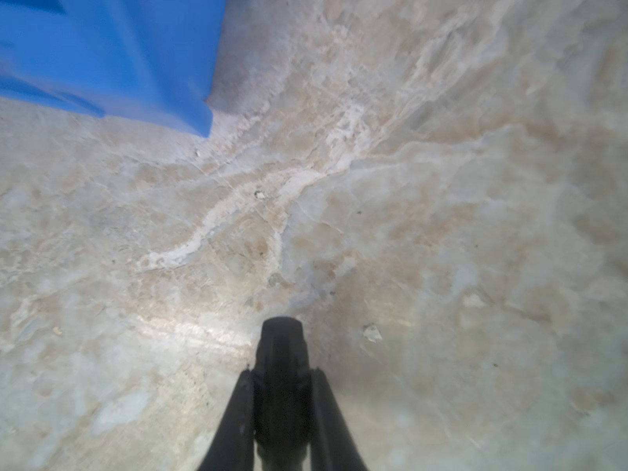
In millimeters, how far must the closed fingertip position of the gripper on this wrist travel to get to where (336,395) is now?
42

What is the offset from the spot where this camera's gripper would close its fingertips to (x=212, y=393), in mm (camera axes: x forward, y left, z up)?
(30, 38, -22)

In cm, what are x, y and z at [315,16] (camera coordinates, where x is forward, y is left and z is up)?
(10.6, 0.0, 8.3)

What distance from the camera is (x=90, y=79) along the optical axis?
0.06 meters

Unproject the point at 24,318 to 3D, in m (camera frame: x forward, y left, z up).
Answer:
(0.119, 0.147, -0.040)

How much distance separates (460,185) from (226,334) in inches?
4.66

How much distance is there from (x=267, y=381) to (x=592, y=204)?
13.6 cm

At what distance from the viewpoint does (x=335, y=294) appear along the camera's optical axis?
0.12m

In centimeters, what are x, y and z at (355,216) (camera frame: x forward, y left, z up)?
(11.5, -1.7, 0.8)

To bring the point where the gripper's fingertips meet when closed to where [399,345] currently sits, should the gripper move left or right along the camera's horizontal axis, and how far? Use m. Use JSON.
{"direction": "right", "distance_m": 0.048}

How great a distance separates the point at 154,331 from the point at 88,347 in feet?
0.12

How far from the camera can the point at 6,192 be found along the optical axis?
11.7 cm

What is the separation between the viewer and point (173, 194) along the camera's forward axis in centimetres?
11.7

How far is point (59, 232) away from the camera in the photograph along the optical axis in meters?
0.12

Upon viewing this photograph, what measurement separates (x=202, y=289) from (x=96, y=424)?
0.09 meters

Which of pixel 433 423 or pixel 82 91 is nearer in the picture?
pixel 82 91

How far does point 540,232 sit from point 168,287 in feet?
0.53

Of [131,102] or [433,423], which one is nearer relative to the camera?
[131,102]

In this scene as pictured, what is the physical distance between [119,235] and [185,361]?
0.214 ft

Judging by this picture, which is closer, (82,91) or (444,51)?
(82,91)

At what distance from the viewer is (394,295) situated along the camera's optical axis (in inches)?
4.69

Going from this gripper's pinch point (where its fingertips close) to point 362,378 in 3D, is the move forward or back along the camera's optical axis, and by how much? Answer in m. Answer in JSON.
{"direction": "forward", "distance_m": 0.029}

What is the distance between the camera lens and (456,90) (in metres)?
0.11

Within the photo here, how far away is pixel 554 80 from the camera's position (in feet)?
0.35

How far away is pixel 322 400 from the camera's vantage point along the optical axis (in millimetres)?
74
